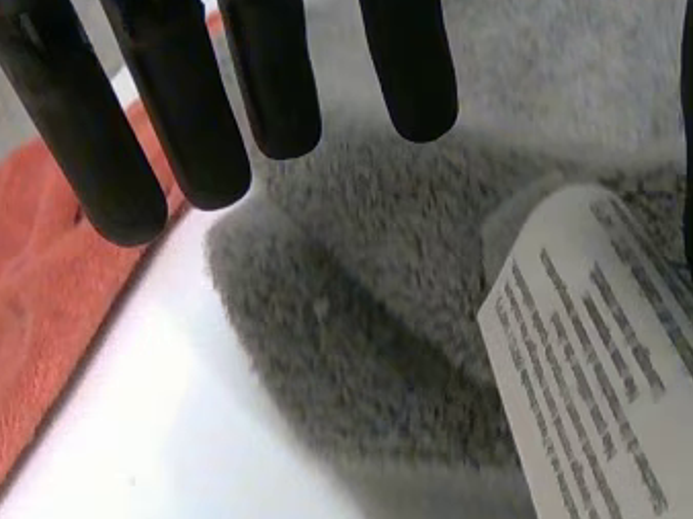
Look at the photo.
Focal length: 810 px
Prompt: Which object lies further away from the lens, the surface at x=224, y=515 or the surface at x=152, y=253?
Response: surface at x=152, y=253

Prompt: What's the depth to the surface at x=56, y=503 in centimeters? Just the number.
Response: 25.0

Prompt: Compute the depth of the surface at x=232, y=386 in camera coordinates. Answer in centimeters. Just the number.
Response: 22.8

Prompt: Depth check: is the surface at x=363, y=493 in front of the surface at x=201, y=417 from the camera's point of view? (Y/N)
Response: Y

